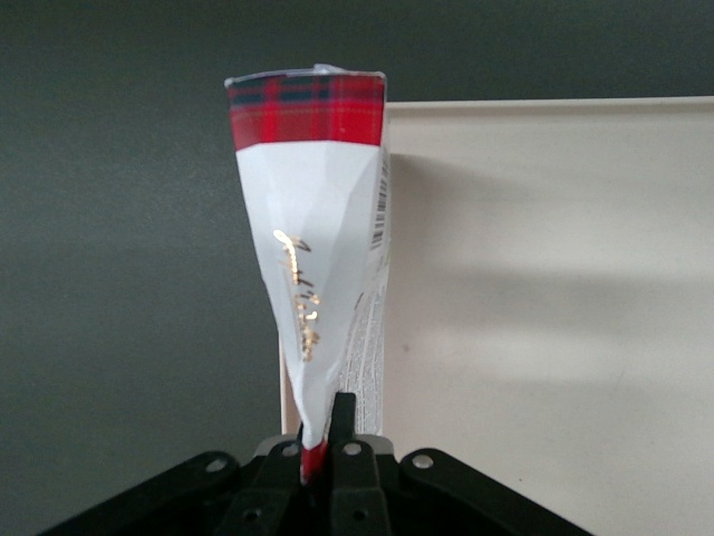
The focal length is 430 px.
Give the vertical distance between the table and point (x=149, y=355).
roughly 0.0 inches
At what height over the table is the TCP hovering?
roughly 3.3 inches
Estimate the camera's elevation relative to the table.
roughly 9.4 inches
